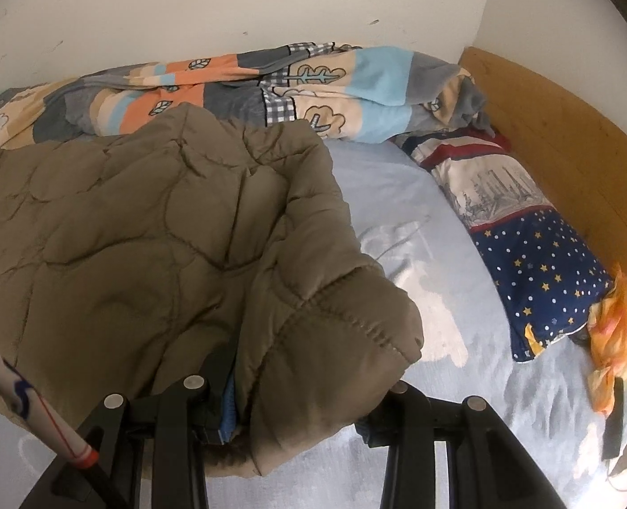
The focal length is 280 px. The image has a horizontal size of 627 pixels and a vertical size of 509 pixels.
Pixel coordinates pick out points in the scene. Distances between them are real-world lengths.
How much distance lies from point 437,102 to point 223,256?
1.903ft

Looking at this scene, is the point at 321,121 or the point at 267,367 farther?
the point at 321,121

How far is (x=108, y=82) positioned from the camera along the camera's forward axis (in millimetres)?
365

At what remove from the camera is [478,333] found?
296 millimetres

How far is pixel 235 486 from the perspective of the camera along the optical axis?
0.141 meters

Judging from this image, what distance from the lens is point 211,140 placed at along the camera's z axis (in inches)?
7.01

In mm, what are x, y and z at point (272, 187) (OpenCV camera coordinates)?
(-24, -39, 154)

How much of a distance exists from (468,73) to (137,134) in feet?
2.138

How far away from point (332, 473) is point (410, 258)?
0.895ft

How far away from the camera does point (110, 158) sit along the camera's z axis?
0.540ft

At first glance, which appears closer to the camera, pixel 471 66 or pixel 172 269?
pixel 172 269

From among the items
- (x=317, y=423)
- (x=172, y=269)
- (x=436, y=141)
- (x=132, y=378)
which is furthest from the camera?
(x=436, y=141)

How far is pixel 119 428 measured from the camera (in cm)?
4.6

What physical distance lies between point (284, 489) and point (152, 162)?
0.845 ft

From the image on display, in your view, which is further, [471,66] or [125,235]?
[471,66]

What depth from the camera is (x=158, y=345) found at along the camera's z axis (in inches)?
4.65

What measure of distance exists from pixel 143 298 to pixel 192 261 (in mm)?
35

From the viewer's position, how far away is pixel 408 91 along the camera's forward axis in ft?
1.565

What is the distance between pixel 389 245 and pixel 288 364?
0.995ft

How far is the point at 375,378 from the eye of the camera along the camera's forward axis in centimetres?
6.7

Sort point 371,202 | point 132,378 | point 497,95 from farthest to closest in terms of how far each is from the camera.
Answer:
point 497,95 > point 371,202 > point 132,378

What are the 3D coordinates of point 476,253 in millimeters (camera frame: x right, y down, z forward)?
(282, -3, 413)

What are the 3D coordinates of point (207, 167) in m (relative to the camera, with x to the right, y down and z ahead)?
(-0.067, -0.056, 0.161)
